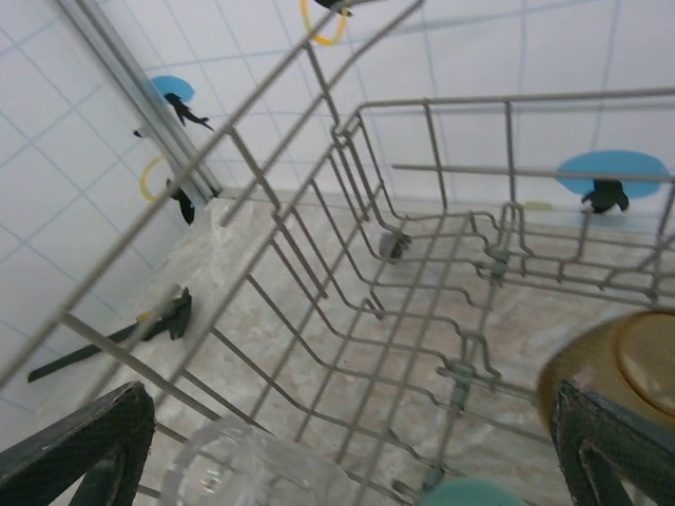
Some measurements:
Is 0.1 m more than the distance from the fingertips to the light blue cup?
No.
